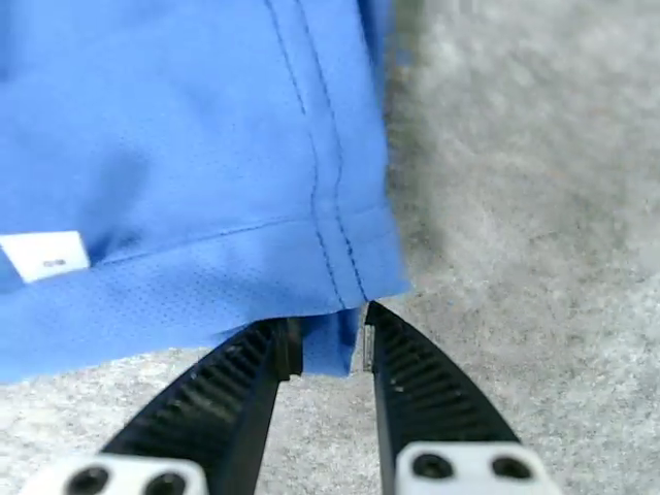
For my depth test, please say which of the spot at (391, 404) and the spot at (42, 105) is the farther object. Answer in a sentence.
For the spot at (391, 404) versus the spot at (42, 105), the deeper object is the spot at (42, 105).
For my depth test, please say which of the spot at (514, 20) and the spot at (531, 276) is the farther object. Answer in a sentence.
For the spot at (514, 20) versus the spot at (531, 276), the deeper object is the spot at (531, 276).
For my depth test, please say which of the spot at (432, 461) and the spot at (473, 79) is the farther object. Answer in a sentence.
For the spot at (432, 461) versus the spot at (473, 79), the deeper object is the spot at (473, 79).
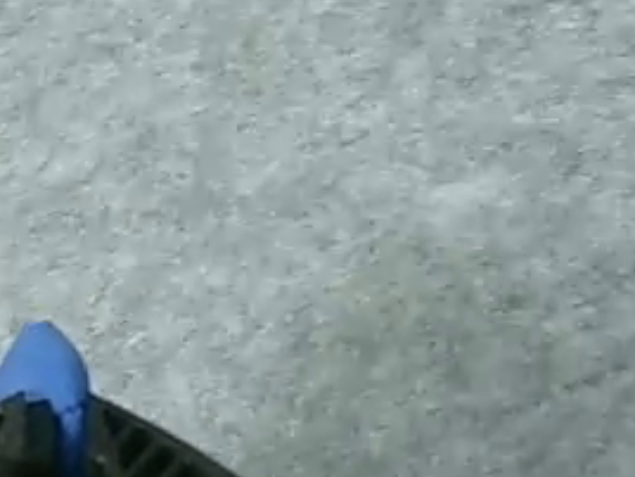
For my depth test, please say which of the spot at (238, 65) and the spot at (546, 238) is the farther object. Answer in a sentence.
For the spot at (238, 65) versus the spot at (546, 238), the deeper object is the spot at (238, 65).
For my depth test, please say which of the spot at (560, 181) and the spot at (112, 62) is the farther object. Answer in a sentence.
For the spot at (560, 181) versus the spot at (112, 62), the deeper object is the spot at (112, 62).
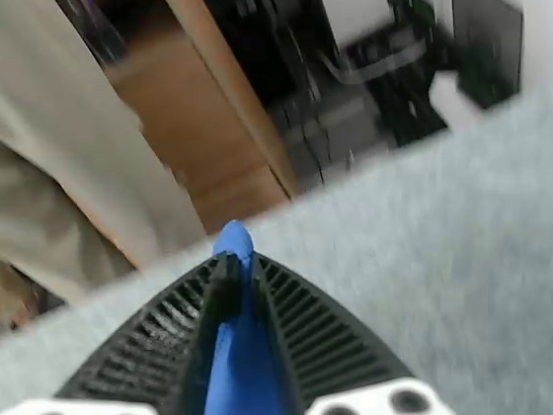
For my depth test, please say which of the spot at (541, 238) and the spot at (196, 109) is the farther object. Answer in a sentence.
For the spot at (541, 238) versus the spot at (196, 109), the deeper object is the spot at (196, 109).
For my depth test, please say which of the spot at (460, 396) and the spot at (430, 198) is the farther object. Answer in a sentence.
For the spot at (460, 396) versus the spot at (430, 198), the deeper object is the spot at (430, 198).
